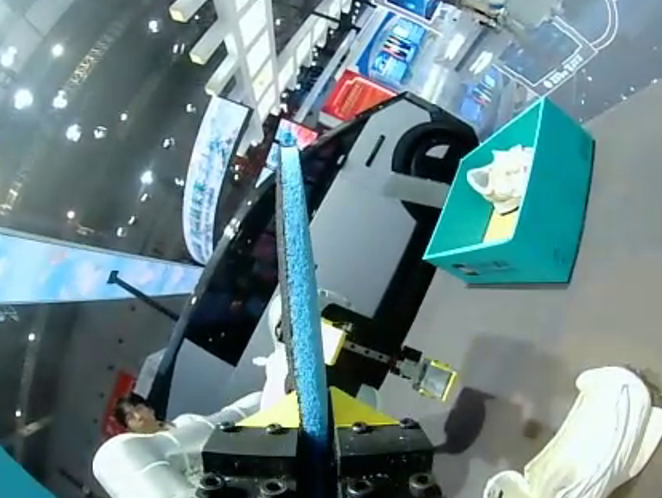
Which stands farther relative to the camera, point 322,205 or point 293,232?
point 322,205

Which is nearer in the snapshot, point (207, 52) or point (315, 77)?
point (207, 52)

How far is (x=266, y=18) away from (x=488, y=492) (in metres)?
8.03

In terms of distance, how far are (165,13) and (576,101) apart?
20.385ft

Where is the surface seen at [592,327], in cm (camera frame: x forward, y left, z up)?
(35.4, -36.0, -10.0)

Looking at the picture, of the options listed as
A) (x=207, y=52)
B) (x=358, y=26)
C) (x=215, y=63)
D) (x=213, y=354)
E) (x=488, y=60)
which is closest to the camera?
(x=213, y=354)

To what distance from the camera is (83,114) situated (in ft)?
12.96

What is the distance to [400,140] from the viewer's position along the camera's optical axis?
2867 mm

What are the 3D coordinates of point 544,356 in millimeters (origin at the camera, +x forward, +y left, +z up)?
(425, -329, -158)

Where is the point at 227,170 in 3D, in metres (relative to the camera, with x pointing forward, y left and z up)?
(6.252, 1.984, 1.539)

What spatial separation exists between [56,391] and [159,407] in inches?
180.58

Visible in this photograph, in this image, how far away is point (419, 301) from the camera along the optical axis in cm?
277.7

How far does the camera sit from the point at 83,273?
4.91 meters

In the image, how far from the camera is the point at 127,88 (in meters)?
4.49

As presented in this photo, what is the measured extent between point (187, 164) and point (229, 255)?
4713 millimetres

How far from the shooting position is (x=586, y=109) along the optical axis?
2214mm

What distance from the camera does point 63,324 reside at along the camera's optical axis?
4716 mm

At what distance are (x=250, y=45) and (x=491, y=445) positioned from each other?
7.72 metres

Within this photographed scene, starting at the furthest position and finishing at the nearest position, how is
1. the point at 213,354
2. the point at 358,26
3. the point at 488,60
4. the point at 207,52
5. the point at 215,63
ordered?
1. the point at 358,26
2. the point at 215,63
3. the point at 207,52
4. the point at 488,60
5. the point at 213,354

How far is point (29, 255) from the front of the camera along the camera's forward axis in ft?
12.33

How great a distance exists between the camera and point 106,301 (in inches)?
215.92

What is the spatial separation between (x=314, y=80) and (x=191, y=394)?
21.530ft

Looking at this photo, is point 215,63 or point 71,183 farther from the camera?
point 215,63
